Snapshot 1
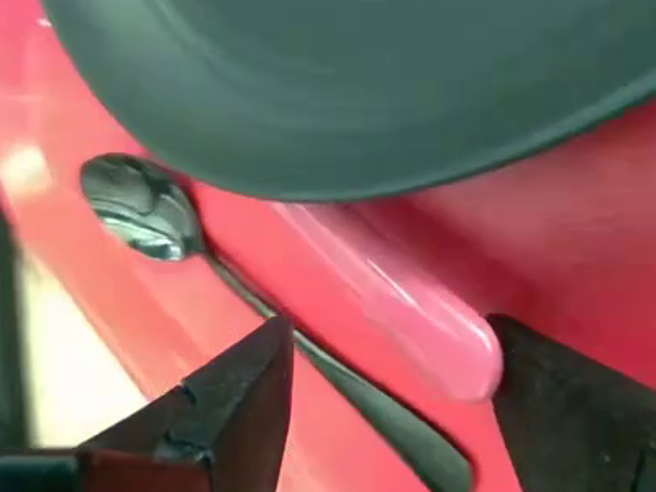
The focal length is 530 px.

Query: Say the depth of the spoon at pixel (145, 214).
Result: 18.7 centimetres
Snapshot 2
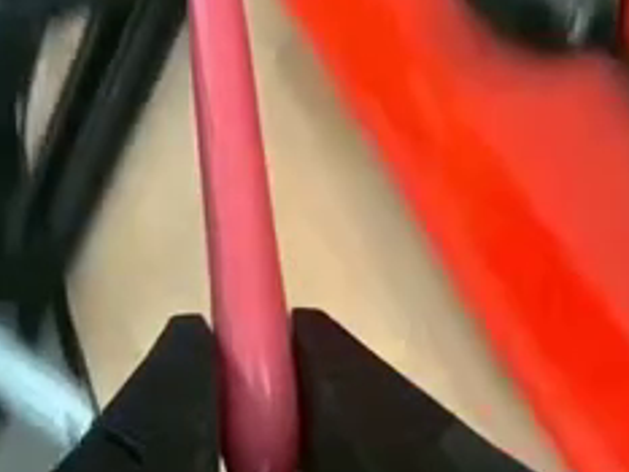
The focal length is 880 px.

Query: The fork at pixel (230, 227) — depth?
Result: 10.3 centimetres
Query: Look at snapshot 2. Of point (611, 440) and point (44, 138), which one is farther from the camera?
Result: point (44, 138)
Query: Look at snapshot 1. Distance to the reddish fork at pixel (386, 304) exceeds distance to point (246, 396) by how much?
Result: 4.0 centimetres
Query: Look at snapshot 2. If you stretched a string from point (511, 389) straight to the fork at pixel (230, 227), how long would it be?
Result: 16.6 centimetres
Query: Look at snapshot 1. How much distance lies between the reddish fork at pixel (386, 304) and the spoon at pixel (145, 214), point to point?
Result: 11.0 centimetres
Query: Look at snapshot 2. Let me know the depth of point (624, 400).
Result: 21.1 centimetres
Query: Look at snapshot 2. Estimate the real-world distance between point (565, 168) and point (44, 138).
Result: 35.6 centimetres
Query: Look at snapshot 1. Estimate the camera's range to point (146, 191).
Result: 18.5 centimetres
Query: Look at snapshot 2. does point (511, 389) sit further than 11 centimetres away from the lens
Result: yes
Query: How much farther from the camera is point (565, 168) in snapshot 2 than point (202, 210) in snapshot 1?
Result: 5.5 centimetres
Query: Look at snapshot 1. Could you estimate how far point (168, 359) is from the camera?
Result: 20.7 centimetres
